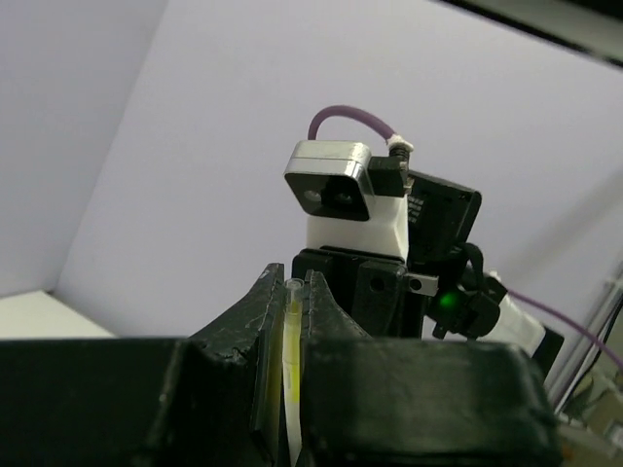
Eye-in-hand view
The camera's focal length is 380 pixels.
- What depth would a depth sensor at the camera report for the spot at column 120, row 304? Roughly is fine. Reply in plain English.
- Roughly 0.86 meters from the viewpoint.
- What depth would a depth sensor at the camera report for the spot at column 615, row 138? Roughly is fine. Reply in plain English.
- Roughly 0.63 meters from the viewpoint.
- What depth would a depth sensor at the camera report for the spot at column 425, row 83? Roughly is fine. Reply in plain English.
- Roughly 0.70 meters from the viewpoint.
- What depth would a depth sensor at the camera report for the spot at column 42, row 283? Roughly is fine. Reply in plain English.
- Roughly 0.84 meters from the viewpoint.
